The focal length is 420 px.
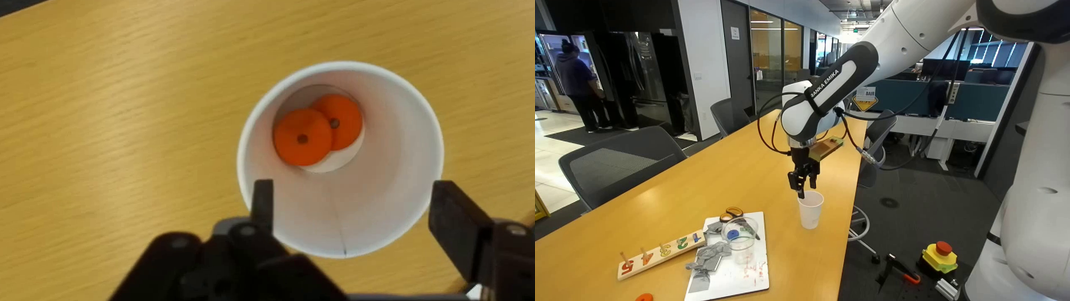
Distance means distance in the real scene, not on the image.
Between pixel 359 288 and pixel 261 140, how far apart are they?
149 mm

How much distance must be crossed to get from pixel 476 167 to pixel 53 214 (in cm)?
30.2

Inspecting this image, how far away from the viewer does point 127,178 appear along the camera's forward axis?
29.9 centimetres

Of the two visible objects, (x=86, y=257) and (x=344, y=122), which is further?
(x=86, y=257)

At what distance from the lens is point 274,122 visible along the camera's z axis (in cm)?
27.5

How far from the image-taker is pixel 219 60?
282 millimetres

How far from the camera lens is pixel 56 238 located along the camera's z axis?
0.31 meters

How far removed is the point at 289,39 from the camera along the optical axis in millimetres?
277

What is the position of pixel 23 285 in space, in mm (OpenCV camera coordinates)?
(-182, 101, 319)

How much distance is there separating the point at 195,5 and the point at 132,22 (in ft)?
0.14

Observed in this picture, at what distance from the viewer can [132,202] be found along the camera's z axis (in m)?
0.30

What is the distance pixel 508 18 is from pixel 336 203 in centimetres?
16.8

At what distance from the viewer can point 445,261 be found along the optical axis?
11.76 inches

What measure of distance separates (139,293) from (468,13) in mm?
265

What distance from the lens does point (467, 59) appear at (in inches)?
10.76

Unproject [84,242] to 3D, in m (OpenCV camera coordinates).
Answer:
(-0.134, 0.067, 0.310)

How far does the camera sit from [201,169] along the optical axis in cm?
29.5

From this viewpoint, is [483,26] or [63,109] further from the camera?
[63,109]

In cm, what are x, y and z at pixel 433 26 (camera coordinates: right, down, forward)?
(10.9, -8.2, 27.1)

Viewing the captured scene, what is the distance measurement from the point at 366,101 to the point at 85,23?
192 mm

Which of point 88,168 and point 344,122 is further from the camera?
point 88,168
